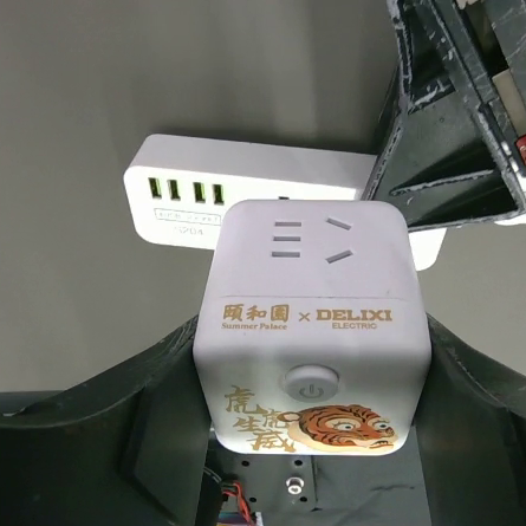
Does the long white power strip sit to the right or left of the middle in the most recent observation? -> Left
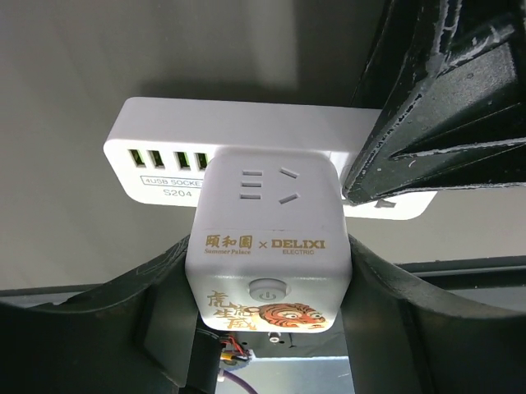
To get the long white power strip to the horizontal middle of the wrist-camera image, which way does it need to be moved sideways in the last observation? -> Right
